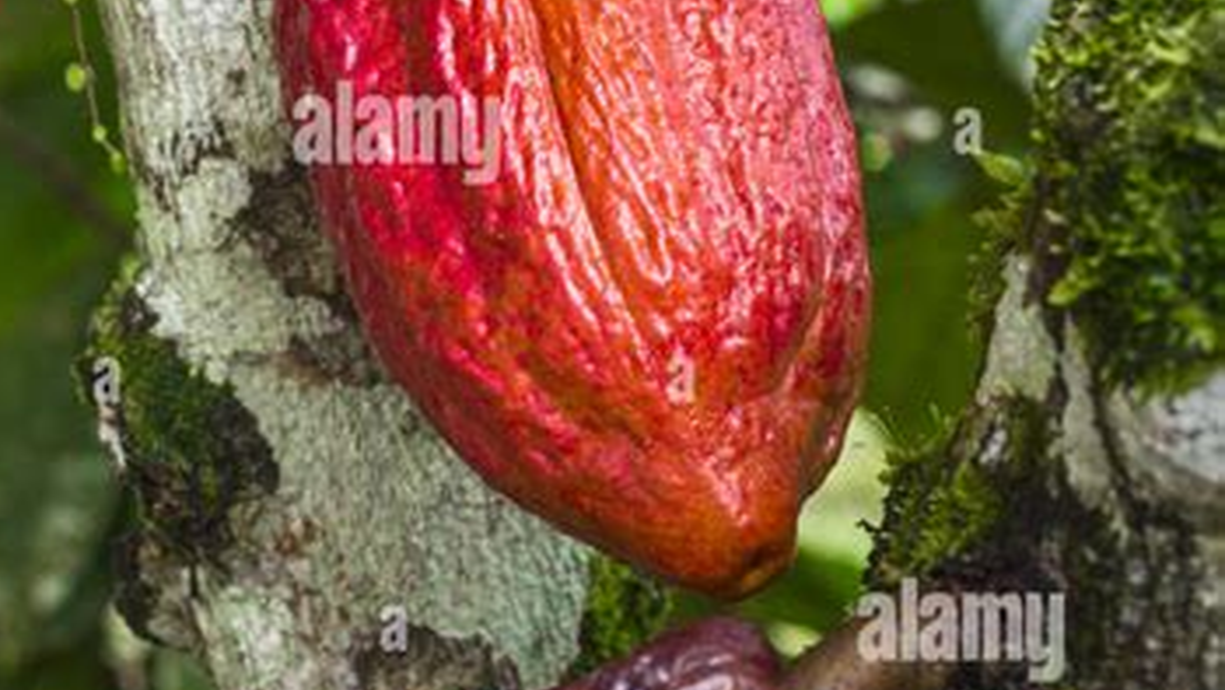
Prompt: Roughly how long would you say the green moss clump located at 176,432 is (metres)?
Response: 0.053 metres

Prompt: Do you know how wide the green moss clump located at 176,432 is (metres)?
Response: 0.024 metres

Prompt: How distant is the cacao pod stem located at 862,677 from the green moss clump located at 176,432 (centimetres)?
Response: 15.6 centimetres

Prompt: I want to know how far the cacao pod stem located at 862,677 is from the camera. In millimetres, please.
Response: 718 millimetres

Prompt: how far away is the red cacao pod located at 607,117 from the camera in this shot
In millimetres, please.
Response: 735 millimetres

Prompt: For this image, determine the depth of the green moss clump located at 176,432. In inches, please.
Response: 31.4 inches

